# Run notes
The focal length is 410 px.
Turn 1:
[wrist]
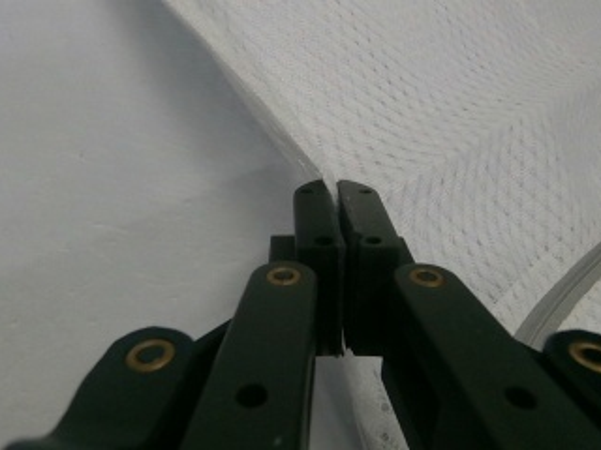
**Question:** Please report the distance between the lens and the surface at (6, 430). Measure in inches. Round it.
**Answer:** 3

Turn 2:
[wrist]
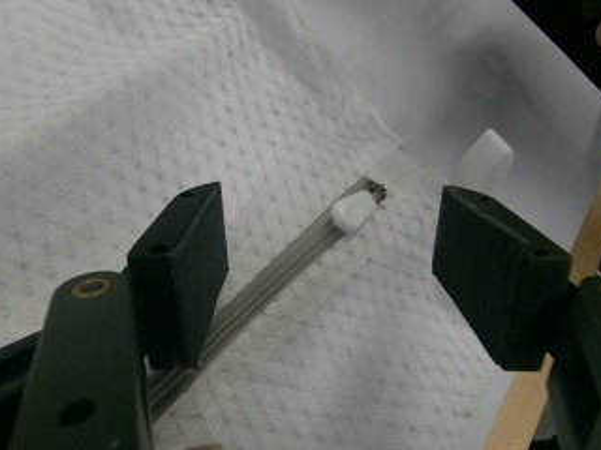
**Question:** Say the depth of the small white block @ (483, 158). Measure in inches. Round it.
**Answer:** 6

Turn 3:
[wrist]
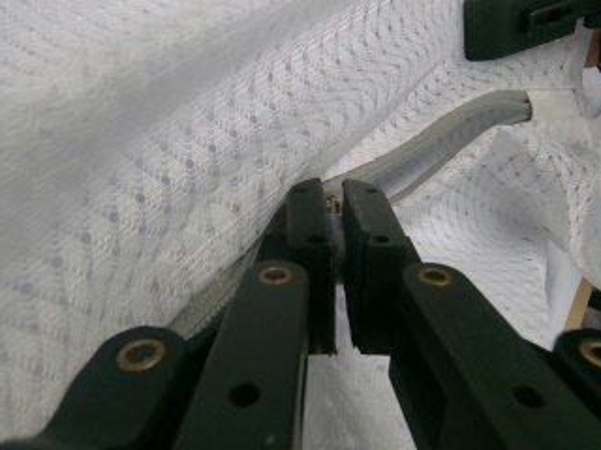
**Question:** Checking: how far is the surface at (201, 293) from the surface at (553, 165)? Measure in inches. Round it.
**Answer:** 5

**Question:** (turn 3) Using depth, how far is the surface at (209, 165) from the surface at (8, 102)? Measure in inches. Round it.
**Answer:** 2

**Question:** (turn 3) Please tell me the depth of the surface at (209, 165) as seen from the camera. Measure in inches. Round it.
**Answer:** 4

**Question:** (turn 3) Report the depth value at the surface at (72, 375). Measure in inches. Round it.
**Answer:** 3

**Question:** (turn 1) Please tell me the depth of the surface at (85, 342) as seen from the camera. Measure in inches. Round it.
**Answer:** 4

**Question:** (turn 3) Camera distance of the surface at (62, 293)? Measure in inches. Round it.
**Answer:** 3

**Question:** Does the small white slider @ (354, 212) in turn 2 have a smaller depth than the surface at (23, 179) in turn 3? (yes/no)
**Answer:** No

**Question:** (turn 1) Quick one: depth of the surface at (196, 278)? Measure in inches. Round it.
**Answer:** 4

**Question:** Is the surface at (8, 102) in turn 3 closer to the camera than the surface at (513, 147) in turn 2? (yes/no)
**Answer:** Yes

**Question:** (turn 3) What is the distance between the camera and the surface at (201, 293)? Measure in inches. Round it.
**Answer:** 4

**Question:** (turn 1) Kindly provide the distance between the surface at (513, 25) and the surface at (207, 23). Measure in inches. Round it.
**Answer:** 6

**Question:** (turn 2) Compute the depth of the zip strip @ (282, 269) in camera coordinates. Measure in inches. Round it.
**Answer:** 5

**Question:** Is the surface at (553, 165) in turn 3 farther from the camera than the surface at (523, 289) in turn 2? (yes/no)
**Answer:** Yes

